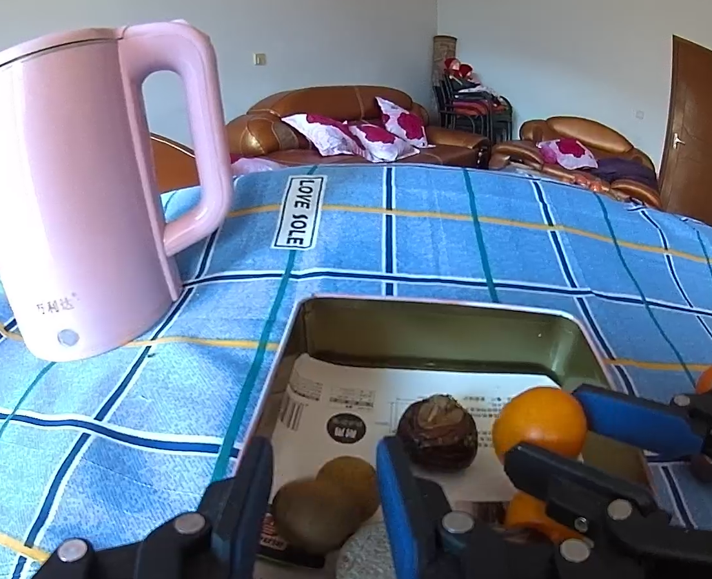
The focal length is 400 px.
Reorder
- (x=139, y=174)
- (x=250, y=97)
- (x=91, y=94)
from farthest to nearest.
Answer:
1. (x=250, y=97)
2. (x=139, y=174)
3. (x=91, y=94)

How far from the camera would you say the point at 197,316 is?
25.8cm

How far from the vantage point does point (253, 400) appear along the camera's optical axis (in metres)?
0.19

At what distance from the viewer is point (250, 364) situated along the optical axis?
8.52 inches

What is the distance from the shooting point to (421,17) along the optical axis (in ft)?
11.34

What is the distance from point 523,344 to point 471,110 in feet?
12.65

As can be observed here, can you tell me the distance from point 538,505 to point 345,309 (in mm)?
130

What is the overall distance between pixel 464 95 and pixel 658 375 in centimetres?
391.3

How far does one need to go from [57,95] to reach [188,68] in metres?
0.09

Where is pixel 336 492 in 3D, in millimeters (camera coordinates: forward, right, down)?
(121, -6, 68)

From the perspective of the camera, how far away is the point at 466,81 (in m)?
3.45

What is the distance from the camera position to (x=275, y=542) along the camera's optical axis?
121 millimetres

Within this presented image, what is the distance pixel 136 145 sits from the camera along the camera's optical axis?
0.22 meters

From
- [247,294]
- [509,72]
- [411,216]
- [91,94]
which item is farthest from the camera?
[509,72]

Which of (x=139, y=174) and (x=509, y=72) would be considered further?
(x=509, y=72)

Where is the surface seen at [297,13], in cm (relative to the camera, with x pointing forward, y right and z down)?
(237.7, -36.5, -206.0)

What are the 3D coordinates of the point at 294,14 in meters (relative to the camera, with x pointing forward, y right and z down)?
(2.357, -0.390, -2.039)

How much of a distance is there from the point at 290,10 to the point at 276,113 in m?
0.93

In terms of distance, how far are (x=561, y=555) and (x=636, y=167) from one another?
371.8 centimetres

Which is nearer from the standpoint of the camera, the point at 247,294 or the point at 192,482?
the point at 192,482

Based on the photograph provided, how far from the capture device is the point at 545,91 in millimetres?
3374

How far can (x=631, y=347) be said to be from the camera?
23.5 centimetres
